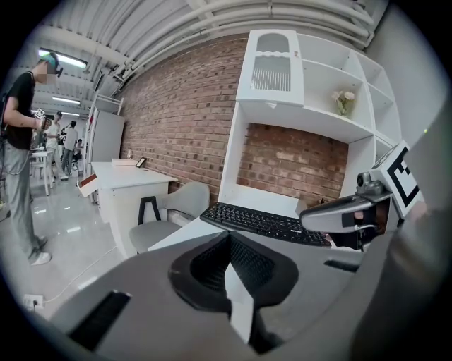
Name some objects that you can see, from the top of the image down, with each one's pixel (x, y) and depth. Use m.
- gray chair: [192, 199]; 0.782 m
- black keyboard: [222, 215]; 0.367 m

